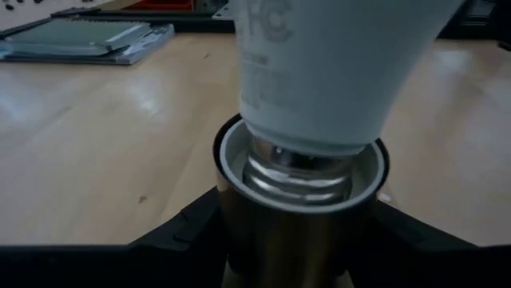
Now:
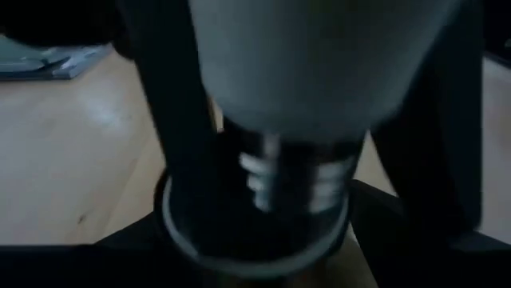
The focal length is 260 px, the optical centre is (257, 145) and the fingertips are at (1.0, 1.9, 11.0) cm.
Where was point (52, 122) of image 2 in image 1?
[112, 106]
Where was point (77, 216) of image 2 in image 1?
[138, 197]
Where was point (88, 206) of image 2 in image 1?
[147, 188]
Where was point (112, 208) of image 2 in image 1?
[171, 190]
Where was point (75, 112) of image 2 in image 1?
[132, 97]
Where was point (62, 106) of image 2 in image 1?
[121, 90]
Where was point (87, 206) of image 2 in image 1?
[147, 187]
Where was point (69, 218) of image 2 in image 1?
[131, 198]
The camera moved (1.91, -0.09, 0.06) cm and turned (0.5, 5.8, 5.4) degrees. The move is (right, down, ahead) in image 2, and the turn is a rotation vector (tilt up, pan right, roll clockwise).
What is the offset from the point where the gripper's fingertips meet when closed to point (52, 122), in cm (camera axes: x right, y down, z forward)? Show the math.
Match in image 1: (112, 106)
Lens distortion: small, but there's too little parallax to triangulate reliably
Depth ≈ 22.8 cm
Right of the camera ≈ -18.3 cm
Down from the camera ≈ -2.1 cm
Offset = (right, down, depth) − fingertips = (-18.3, -2.1, 22.8) − (1.0, 1.9, 11.0) = (-19.3, -4.0, 11.8) cm
Between the fingers? no
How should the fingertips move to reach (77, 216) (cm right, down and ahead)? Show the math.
Match in image 1: (138, 197)
Lens distortion: small
Without the rotation = (138, 197) rotated by (-0.5, -5.8, -5.4) degrees = (110, 215)
Shift in x = 110 − 77 = 33 px
Pixels from centre = 110 − 257 = -147 px
Depth = (focal length × move right − pixels from centre × move ahead) ÷ shift = (260 × 1.91 − (-147) × 0.06) ÷ 33 = (496.6 − (-8.82)) ÷ 33 = 505.42 ÷ 33 = 15.3 cm
Right of the camera = (x − centre x) × depth ÷ focal length = (77 − 257) × 15.3 ÷ 260 = -10.6 cm
Down from the camera = (y − centre y) × depth ÷ focal length = (216 − 145) × 15.3 ÷ 260 = 4.2 cm
Offset = (right, down, depth) − fingertips = (-10.6, 4.2, 15.3) − (1.0, 1.9, 11.0) = (-11.6, 2.3, 4.3) cm
Between the fingers? no
